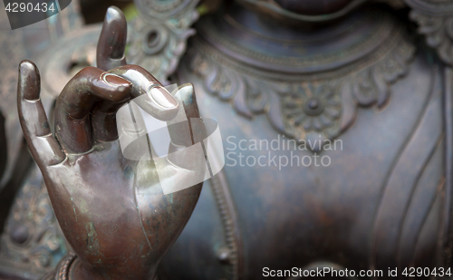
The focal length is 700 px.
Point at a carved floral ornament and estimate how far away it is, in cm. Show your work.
Position in the image: (308, 94)
Edge pixels: (210, 92), (390, 89)
Size in the image = √((390 - 210)² + (92 - 89)²) = 180 px
Physical size ≈ 22.0 cm
Distance from the camera = focal length × physical size / size in the image = 700 × 22.0 / 180 = 85.6 cm
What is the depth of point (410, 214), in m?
0.83
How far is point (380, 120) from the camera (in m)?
0.86
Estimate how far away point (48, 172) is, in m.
0.62
